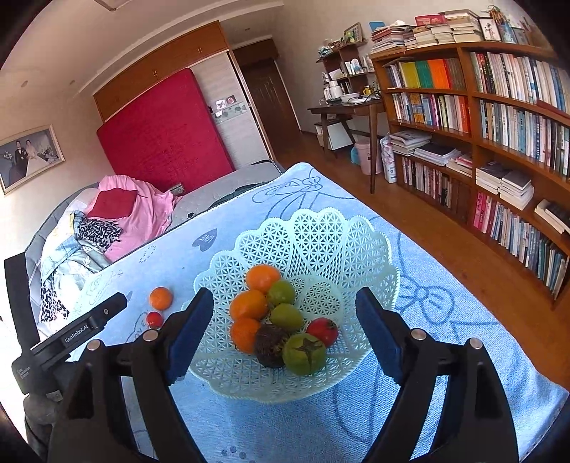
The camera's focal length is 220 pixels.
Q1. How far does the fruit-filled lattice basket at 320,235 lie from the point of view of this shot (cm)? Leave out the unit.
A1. 25.7

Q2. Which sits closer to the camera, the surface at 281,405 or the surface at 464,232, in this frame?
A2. surface at 281,405

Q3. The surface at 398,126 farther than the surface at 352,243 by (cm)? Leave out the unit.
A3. 115.9

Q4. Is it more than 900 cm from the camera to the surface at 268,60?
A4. No

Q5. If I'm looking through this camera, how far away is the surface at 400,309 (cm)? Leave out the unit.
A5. 18.2

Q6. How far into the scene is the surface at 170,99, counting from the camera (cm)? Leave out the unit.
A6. 232.3

